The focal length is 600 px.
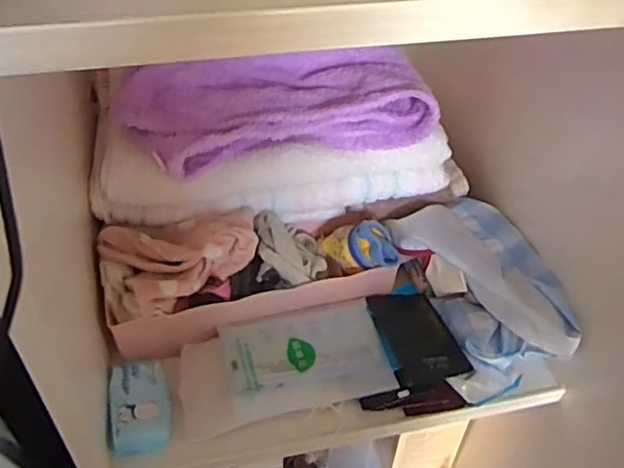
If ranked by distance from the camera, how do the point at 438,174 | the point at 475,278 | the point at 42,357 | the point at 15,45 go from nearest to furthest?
the point at 15,45, the point at 42,357, the point at 475,278, the point at 438,174

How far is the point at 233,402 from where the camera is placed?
486 mm

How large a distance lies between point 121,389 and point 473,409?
30.4 centimetres

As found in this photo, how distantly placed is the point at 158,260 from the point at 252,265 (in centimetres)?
8.6

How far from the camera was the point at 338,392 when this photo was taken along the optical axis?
1.679 ft

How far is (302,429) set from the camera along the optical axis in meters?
0.50

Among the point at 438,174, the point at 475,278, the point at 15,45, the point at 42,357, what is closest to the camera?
the point at 15,45

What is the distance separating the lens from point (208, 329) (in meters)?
0.53

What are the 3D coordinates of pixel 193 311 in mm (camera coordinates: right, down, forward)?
(-104, 67, 521)

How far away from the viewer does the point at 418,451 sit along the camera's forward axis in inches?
30.53

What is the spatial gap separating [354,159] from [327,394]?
215 mm

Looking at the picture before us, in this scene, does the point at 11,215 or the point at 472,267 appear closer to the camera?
the point at 11,215

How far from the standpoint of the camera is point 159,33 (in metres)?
0.25

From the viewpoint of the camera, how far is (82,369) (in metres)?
0.51

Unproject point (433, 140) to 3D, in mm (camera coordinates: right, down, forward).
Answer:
(117, -90, 574)

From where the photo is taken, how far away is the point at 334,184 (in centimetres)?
57.1

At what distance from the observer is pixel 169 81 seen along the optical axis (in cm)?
58.4

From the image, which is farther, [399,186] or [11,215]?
[399,186]

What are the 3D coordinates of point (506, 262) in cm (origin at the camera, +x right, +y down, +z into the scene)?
(18.3, 2.7, 56.2)

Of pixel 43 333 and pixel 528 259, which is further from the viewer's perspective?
pixel 528 259

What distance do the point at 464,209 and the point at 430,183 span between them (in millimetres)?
48

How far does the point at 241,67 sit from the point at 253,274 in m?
0.23

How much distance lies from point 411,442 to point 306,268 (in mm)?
339
